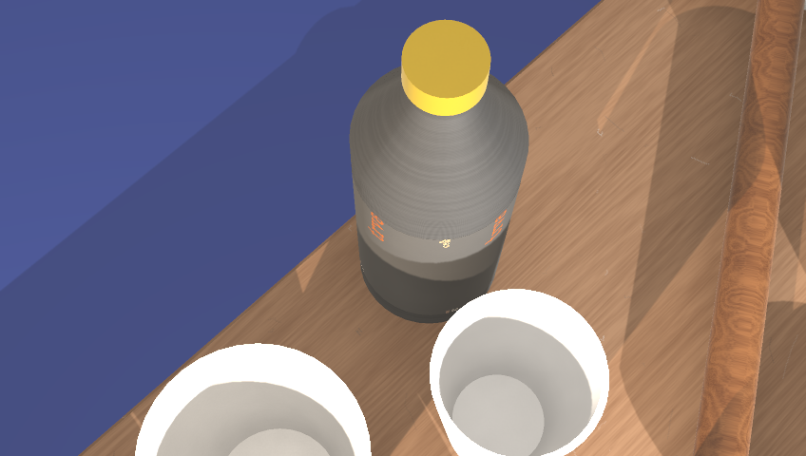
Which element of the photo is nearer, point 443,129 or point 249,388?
point 443,129

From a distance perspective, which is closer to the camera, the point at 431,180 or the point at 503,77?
the point at 431,180

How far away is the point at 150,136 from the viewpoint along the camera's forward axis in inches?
51.48

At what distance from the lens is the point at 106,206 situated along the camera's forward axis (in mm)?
1275

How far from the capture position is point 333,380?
16.89 inches

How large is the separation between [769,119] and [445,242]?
219 millimetres

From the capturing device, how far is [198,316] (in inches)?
48.34

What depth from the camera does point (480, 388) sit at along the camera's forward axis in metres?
0.525

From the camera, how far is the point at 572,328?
44.7 centimetres

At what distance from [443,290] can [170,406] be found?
0.132 meters

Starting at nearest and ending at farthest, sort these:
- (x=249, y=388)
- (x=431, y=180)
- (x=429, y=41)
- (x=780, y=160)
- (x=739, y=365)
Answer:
(x=429, y=41)
(x=431, y=180)
(x=249, y=388)
(x=739, y=365)
(x=780, y=160)

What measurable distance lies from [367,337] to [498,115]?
0.178 meters

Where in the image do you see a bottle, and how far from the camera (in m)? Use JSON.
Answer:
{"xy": [435, 174], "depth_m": 0.395}

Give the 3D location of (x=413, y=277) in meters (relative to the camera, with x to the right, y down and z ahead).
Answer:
(0.005, 0.022, 0.476)

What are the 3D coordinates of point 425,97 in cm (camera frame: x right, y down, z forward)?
(0.7, -4.4, 36.2)

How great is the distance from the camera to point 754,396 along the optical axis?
1.667 feet

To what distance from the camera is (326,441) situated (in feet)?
1.645

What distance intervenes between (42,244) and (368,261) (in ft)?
2.809
